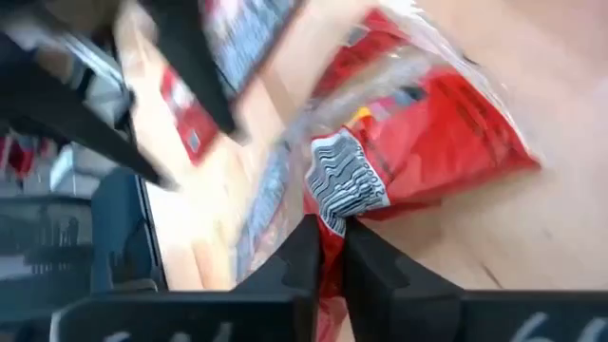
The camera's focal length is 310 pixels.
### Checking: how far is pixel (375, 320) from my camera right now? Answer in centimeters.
approximately 6.8 centimeters

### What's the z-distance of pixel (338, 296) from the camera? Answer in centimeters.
approximately 9.4 centimeters

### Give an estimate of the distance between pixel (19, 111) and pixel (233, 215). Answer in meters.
approximately 0.134 meters

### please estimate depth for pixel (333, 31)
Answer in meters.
approximately 0.174 meters

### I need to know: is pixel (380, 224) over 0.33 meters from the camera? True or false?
false

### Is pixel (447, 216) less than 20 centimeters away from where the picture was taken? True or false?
true

